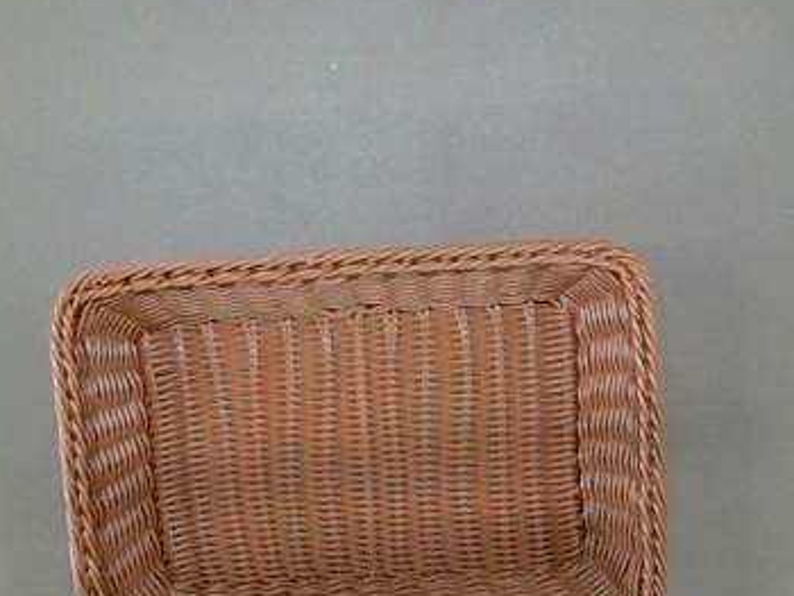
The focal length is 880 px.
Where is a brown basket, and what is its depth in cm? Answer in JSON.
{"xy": [348, 458], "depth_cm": 55.9}
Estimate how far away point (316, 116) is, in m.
0.544
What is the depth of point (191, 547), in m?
0.564
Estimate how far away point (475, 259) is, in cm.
49.3
